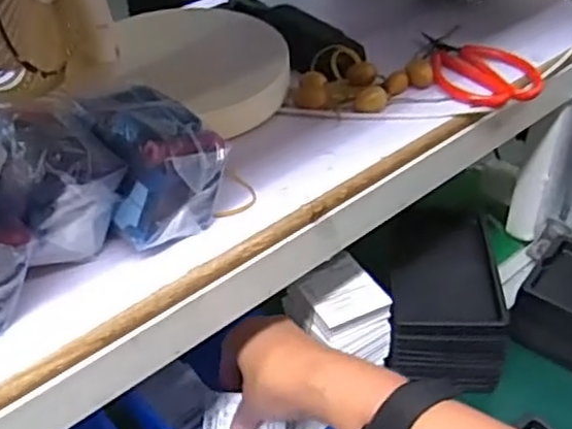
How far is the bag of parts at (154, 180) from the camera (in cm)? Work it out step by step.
Endpoints: (134, 86), (183, 238)
Actual size ~ 9.6 cm
Apparent size = sqrt((183 - 134)**2 + (238 - 86)**2) = 160 px
Focal length ~ 690 px
Distance from the camera = focal length * actual size / apparent size = 690 * 9.6 / 160 = 41.4 cm
